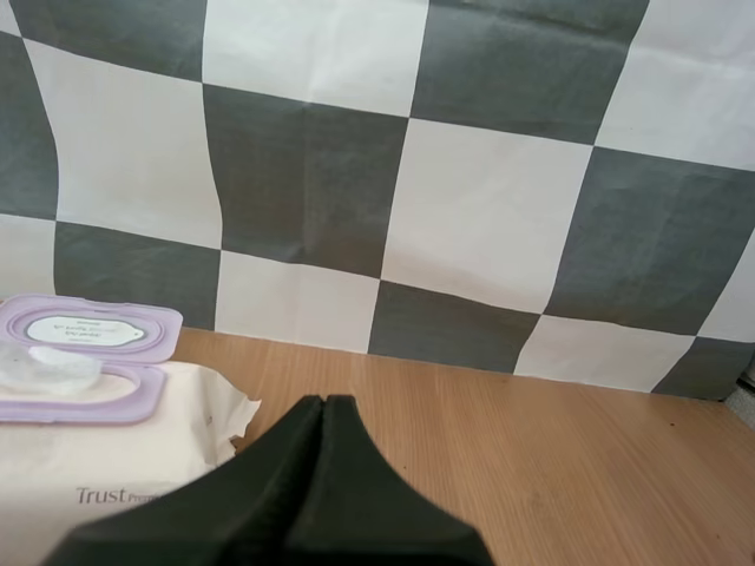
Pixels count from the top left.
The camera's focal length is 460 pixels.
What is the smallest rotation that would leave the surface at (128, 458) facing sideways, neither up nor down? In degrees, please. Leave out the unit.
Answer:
78
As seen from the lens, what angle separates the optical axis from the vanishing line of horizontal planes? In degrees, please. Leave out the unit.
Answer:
23
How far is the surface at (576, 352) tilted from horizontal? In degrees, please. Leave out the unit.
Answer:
77
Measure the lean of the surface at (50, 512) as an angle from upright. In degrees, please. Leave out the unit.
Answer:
55
